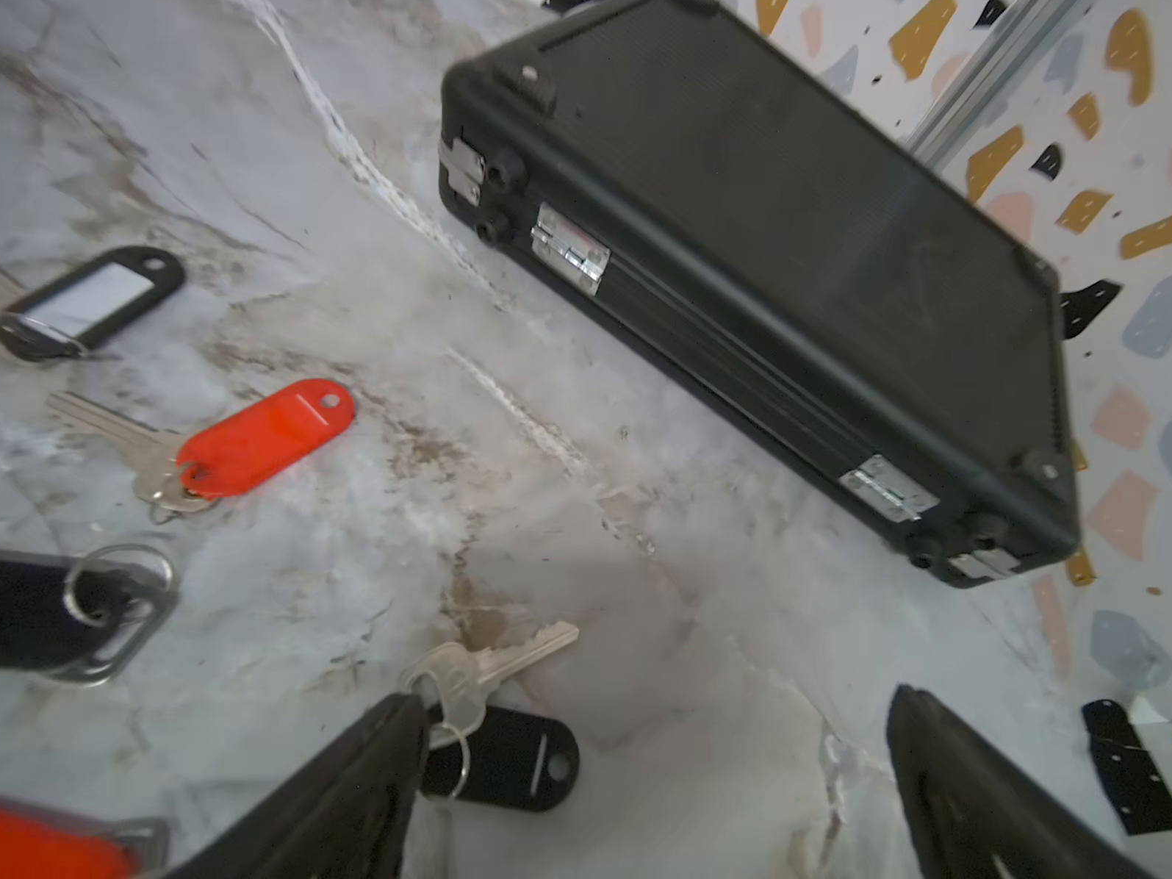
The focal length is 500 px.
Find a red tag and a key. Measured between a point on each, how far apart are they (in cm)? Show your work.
Red tag: pixel (232, 454), depth ~ 14.9 cm
Key: pixel (467, 675), depth ~ 14.7 cm
Offset in the image plane ~ 9.4 cm
Depth offset = 14.9 - 14.7 = 0.2 cm
Total distance = sqrt(offset in the image plane**2 + depth offset**2) = sqrt(9.4**2 + 0.2**2) = 9.4 cm
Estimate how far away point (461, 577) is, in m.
0.161
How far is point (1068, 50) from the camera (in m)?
0.358
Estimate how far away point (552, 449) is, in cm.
19.3
